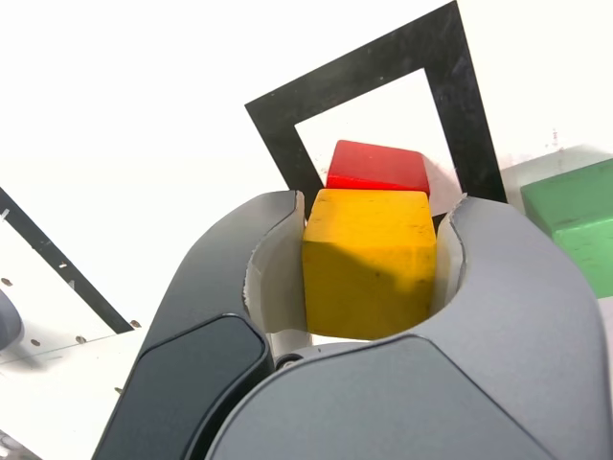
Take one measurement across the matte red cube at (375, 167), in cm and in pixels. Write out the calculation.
Actual size ≈ 3.9 cm
Edges: (331, 164), (425, 171)
Apparent size = √((425 - 331)² + (171 - 164)²) = 94 px
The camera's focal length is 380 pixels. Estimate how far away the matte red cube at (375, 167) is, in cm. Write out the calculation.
Distance = focal length × actual size / apparent size = 380 × 3.9 / 94 = 15.8 cm
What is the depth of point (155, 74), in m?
0.17
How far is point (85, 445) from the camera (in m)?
0.42
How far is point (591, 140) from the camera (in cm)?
15.7
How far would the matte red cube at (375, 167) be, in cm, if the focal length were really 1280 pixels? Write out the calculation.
Distance = focal length × actual size / apparent size = 1280 × 3.9 / 94 = 53.1 cm
